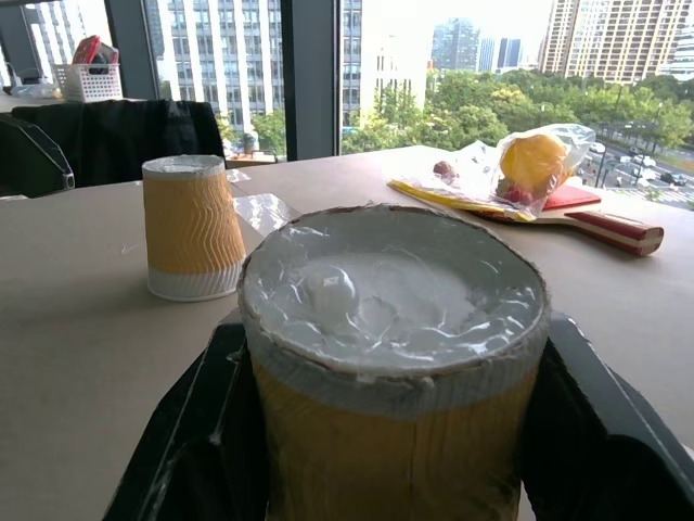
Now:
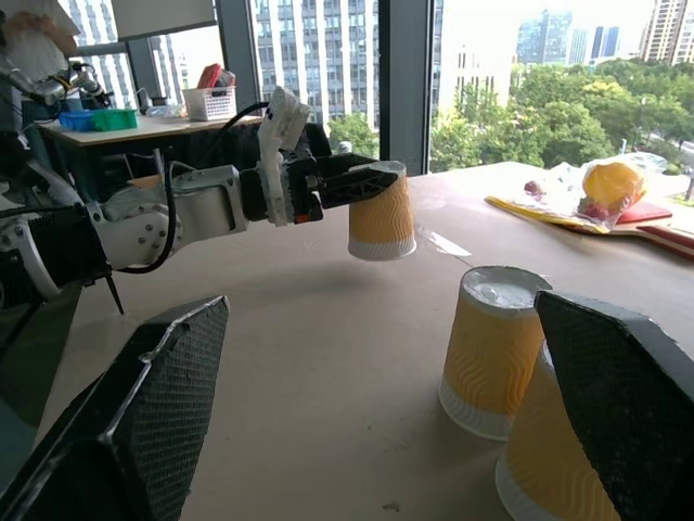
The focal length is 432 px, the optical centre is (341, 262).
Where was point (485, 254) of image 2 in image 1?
hidden
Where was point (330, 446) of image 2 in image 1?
out of view
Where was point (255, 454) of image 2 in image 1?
out of view
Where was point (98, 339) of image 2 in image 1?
out of view
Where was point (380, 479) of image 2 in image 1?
out of view
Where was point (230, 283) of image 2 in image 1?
out of view
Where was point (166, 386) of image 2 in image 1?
on the gripper
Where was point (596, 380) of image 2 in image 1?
on the gripper
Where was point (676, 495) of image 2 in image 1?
on the gripper
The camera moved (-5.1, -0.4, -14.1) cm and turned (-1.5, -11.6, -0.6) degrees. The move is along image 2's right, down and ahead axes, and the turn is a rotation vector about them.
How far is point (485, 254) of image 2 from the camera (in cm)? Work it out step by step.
Match in image 1: hidden, so can't triangulate
Estimated depth ≈ 48.2 cm
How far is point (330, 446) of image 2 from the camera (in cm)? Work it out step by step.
Match in image 1: out of view, so can't triangulate
Estimated depth ≈ 26.0 cm
